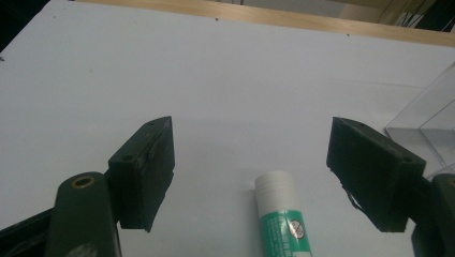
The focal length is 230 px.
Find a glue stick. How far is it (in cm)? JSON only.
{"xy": [284, 237], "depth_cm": 12.6}
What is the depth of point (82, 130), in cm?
17.5
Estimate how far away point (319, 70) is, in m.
0.280
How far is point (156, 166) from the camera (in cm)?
7.8
